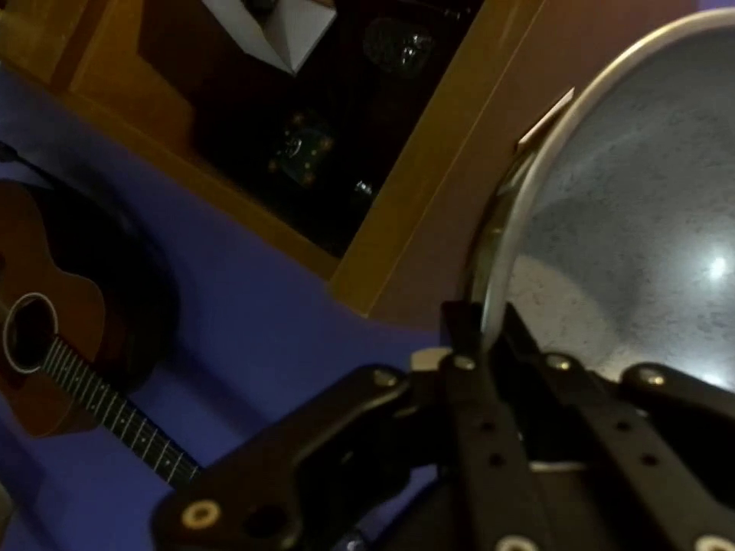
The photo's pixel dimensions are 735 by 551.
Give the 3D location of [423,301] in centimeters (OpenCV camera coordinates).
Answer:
(3.4, 1.6, 33.7)

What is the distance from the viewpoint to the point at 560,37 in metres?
0.317

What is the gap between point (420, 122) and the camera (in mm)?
317

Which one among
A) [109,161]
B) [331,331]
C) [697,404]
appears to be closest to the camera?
[697,404]

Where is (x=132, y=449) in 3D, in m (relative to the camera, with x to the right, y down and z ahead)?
(-0.304, 0.226, 0.733)

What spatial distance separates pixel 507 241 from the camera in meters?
0.147

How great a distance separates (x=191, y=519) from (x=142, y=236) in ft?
3.371

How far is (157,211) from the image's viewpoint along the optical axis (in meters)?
1.023

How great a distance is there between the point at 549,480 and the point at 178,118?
23.48 inches

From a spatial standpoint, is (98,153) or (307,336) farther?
(98,153)

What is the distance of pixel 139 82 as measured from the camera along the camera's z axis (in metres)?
0.554

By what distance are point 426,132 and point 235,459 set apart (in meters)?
0.251

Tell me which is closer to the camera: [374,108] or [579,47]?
[579,47]

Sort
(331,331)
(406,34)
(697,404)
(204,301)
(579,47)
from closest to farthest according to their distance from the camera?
(697,404) < (579,47) < (406,34) < (331,331) < (204,301)

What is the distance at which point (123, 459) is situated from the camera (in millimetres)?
945

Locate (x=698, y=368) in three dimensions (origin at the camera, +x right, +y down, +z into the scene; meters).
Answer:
(0.131, 0.037, 0.220)

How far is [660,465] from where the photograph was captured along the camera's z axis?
85 millimetres

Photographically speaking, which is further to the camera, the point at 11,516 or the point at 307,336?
the point at 11,516

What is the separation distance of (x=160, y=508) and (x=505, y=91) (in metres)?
0.280

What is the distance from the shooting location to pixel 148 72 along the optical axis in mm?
556

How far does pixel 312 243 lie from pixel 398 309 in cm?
7.4

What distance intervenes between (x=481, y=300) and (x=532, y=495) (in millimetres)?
77

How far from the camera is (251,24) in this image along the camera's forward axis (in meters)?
0.533
